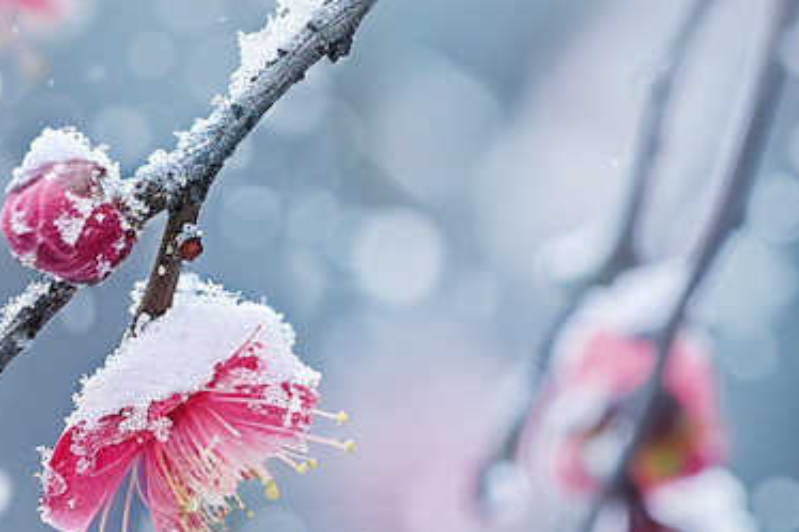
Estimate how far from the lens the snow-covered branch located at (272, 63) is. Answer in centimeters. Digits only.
11.2
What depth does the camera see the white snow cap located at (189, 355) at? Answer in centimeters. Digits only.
11.5
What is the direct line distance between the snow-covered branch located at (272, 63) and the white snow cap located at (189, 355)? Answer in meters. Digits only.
0.023
